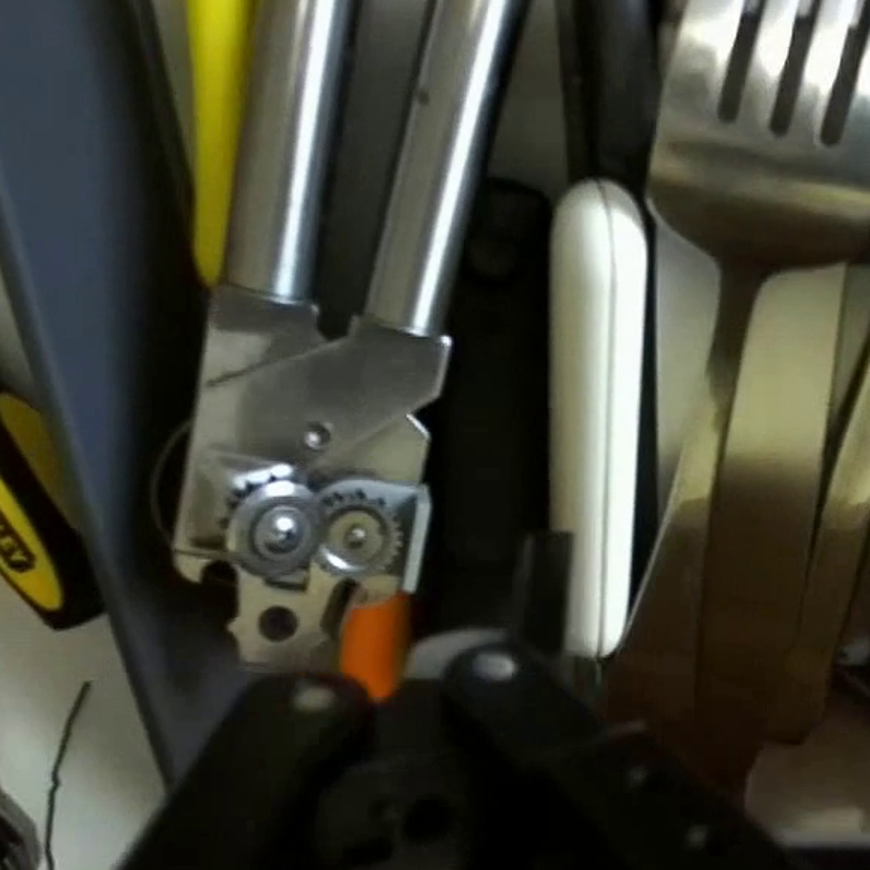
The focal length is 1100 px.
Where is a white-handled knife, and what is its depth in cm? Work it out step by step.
Location: (601, 393)
Edge pixels: (600, 178), (600, 655)
Size in the image = 655 − 178 = 477 px
True size ≈ 10.9 cm
Depth = focal length × true size / size in the image = 1100 × 10.9 / 477 = 25.1 cm
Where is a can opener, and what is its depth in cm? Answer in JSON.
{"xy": [313, 393], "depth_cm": 22.8}
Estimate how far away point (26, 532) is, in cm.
26.6
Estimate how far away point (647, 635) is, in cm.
25.6
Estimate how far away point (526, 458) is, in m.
0.252
